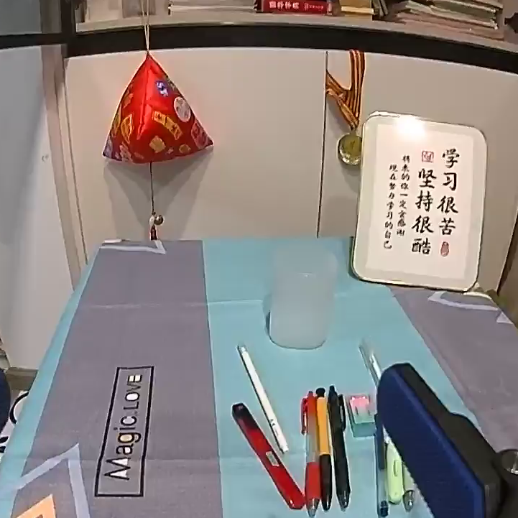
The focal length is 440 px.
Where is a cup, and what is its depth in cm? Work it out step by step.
Position in the image: (302, 300)
Edges: (269, 289), (333, 298)
Span in pixels = √((333 - 269)² + (298 - 289)²) = 65 px
True span ≈ 6.8 cm
Distance from the camera = focal length × true span / span in pixels = 440 × 6.8 / 65 = 46.0 cm
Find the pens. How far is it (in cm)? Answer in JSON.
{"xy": [322, 448], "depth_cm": 33.1}
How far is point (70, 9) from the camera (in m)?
0.756
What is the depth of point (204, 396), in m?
0.406
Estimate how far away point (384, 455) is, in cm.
31.9
